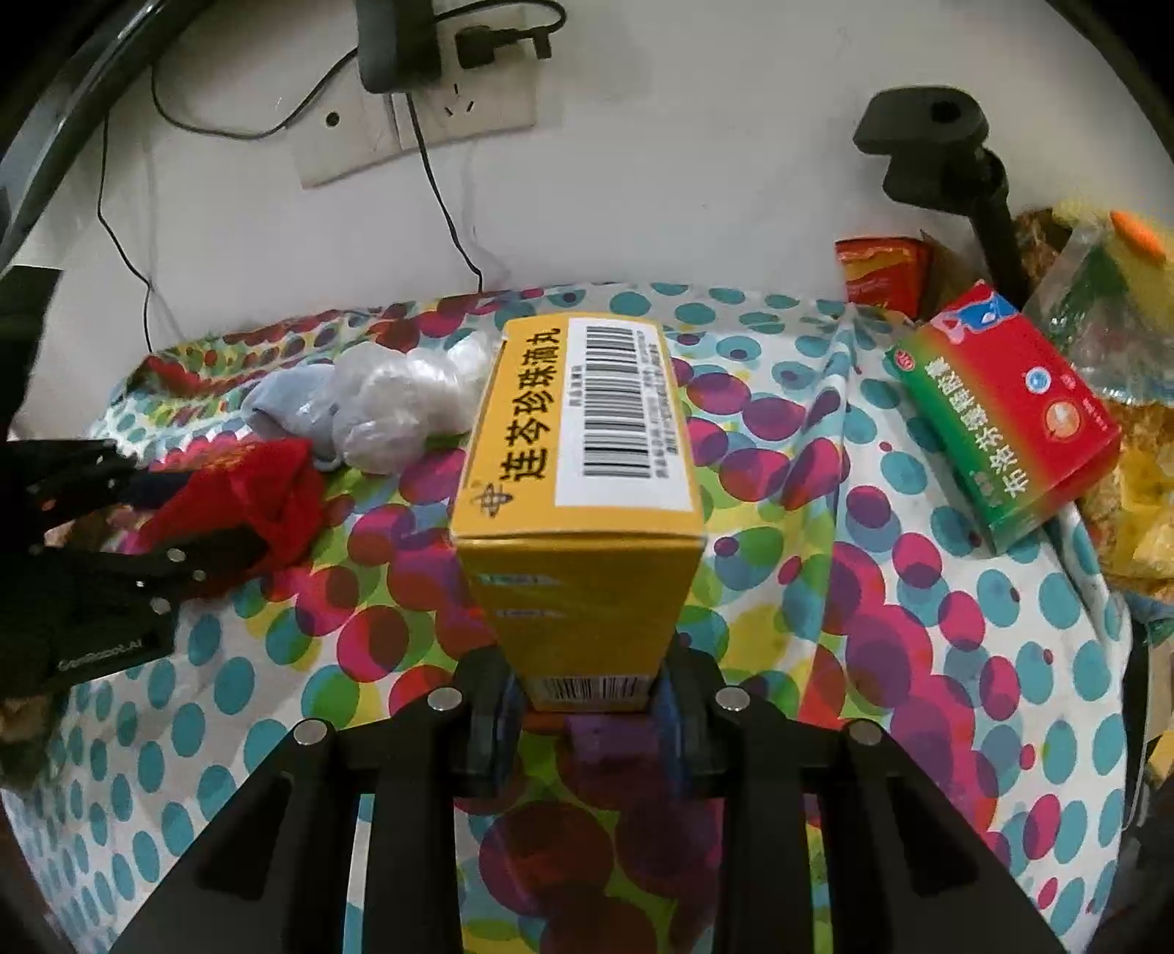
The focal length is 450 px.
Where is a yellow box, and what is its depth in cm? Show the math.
Position in the image: (577, 511)
Edges: (453, 511), (701, 511)
Size in pixels = 701 - 453 = 248 px
True size ≈ 2.8 cm
Depth = focal length × true size / size in pixels = 450 × 2.8 / 248 = 5.1 cm
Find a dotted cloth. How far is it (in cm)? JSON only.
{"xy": [850, 591], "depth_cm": 12.8}
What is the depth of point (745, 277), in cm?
25.8
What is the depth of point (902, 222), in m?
0.200
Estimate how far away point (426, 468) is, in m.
0.184
